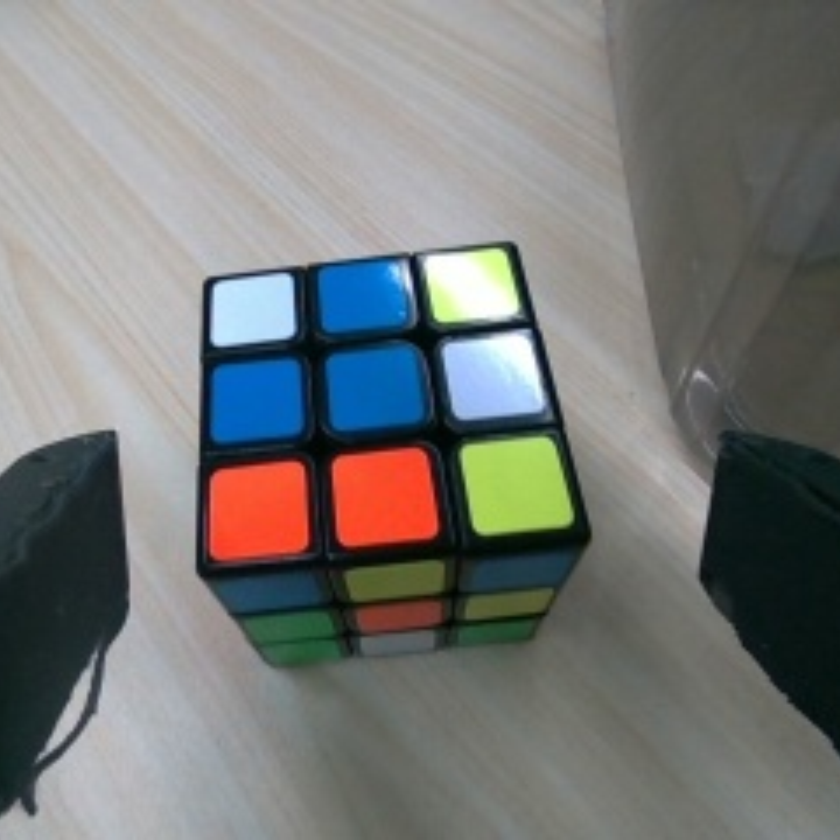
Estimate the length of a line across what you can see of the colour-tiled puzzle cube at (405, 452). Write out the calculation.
True span ≈ 5.5 cm
Opposite edges: (201, 477), (562, 434)
Span in the image = √((562 − 201)² + (477 − 434)²) = 364 px
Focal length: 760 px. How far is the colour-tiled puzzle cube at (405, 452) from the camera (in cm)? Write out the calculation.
Depth = focal length × true span ÷ span in the image = 760 × 5.5 ÷ 364 = 11.5 cm
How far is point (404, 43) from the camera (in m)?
0.255
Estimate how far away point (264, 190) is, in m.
0.226
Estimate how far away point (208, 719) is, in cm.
15.3
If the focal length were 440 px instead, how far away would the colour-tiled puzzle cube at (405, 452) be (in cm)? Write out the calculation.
Depth = focal length × true span ÷ span in the image = 440 × 5.5 ÷ 364 = 6.6 cm
